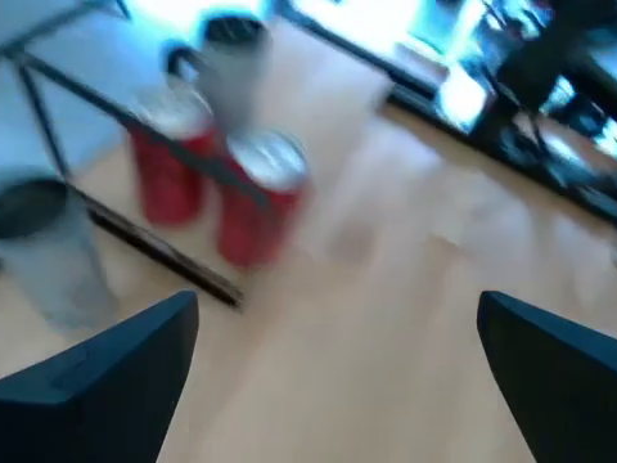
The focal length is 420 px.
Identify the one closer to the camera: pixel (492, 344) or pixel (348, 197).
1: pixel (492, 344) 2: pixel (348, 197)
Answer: 1
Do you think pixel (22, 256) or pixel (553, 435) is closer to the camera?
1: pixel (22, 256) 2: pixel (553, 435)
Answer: 2
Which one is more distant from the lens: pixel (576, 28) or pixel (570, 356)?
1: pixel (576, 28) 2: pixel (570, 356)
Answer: 1
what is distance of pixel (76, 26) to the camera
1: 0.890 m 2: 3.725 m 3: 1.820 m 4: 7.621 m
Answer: 3
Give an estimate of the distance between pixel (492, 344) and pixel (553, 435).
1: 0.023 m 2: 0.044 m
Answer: 1
